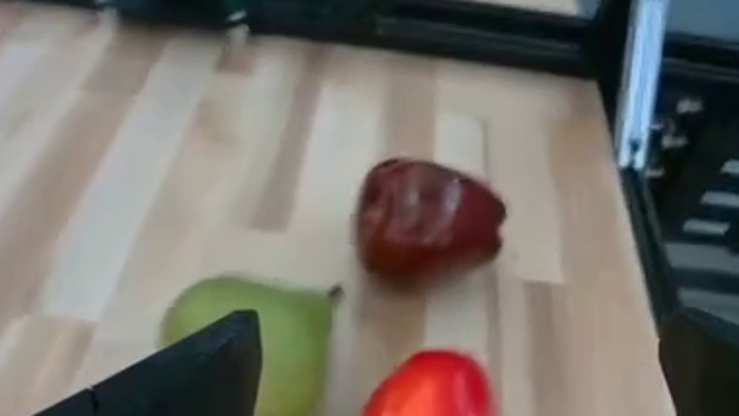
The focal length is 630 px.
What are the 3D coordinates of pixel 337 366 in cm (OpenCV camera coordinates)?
(-1.7, 8.6, 34.0)

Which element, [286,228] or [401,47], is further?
[401,47]

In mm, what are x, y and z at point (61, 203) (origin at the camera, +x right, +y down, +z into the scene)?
(-193, -3, 404)

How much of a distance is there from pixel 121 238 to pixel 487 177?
247 mm

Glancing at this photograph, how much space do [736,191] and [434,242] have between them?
42.1cm

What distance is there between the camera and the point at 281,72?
0.514m

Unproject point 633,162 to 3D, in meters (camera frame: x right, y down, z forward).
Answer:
(0.198, -0.034, 0.462)

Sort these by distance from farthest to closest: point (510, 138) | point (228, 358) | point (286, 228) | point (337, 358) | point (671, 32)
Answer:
point (671, 32), point (510, 138), point (286, 228), point (337, 358), point (228, 358)

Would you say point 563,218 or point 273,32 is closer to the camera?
point 563,218

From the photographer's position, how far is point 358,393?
330mm

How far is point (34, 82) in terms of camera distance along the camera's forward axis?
47.9 centimetres

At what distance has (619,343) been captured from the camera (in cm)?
36.4

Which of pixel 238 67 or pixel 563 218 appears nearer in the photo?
pixel 563 218

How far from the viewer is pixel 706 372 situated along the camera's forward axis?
0.088 m

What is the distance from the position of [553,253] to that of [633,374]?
0.302ft

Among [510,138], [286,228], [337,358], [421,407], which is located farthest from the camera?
[510,138]

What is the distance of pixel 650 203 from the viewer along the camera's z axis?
1.471 feet

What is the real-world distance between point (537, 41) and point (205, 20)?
0.954 feet

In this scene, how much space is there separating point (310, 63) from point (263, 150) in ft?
0.364

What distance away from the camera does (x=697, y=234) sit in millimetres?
639

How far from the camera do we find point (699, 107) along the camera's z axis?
1.823 feet

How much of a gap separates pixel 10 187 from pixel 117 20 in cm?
19.7

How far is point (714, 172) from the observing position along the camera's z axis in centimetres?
59.4
